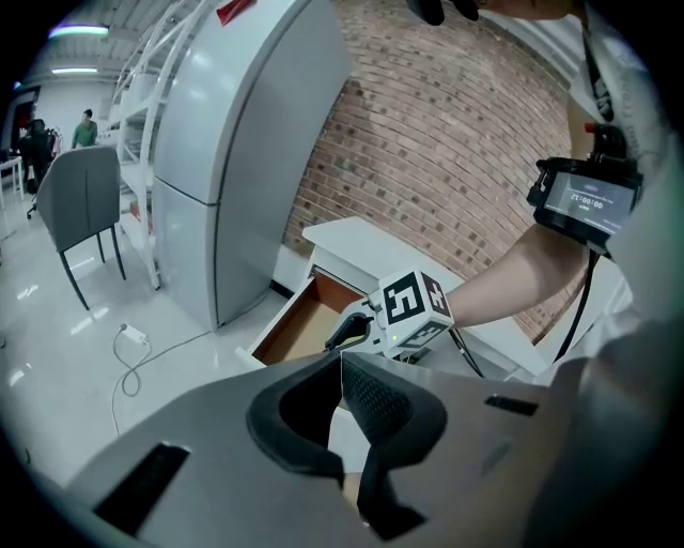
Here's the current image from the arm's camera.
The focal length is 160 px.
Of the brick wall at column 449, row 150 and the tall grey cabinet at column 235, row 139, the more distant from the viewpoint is the brick wall.
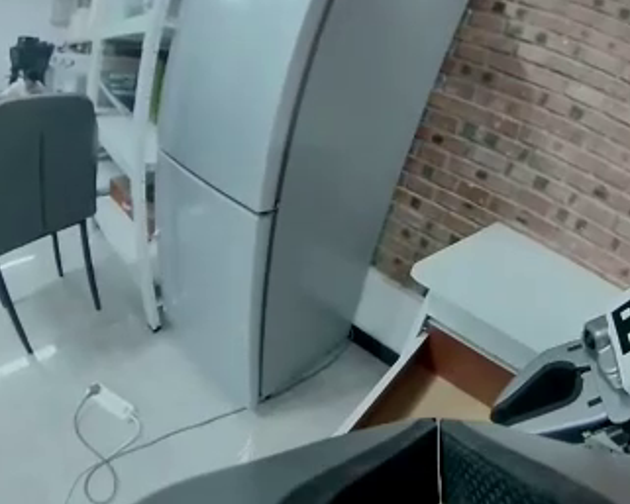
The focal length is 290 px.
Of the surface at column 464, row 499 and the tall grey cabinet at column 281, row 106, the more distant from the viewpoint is the tall grey cabinet at column 281, row 106.
